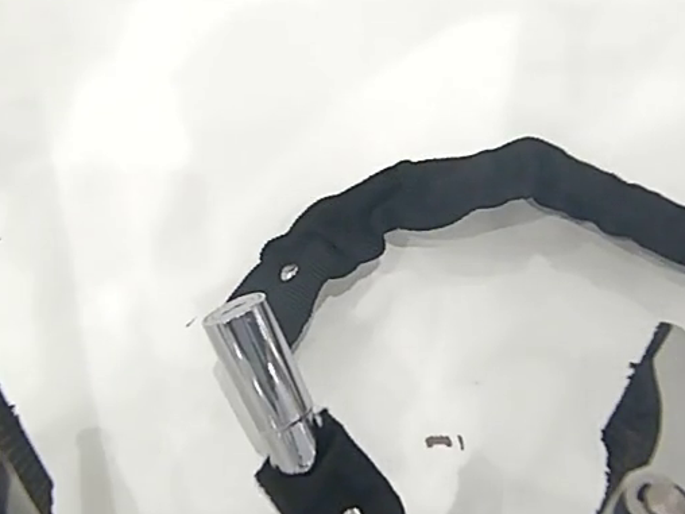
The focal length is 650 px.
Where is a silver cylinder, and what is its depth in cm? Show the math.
Pixel: (242, 328)
Opposite edges: (230, 301), (308, 468)
Span in pixels = √((308 − 230)² + (468 − 301)²) = 184 px
Real span ≈ 5.0 cm
Depth = focal length × real span / span in pixels = 650 × 5.0 / 184 = 17.7 cm
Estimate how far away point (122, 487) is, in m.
0.198
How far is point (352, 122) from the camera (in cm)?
25.2
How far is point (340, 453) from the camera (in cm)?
17.6
